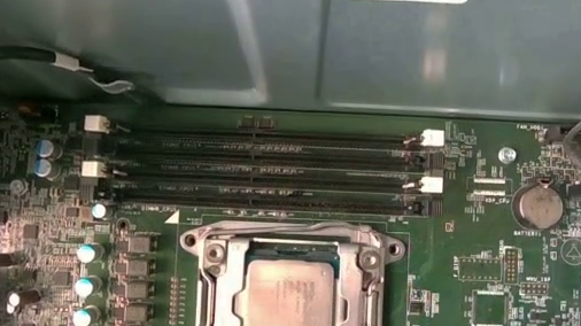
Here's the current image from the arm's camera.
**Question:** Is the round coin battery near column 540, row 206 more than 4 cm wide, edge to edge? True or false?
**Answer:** false

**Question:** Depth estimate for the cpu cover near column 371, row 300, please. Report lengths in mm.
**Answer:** 202 mm

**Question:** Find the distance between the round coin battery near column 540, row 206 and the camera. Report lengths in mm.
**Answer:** 207 mm

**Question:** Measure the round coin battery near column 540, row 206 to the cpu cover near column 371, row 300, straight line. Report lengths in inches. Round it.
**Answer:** 3 in

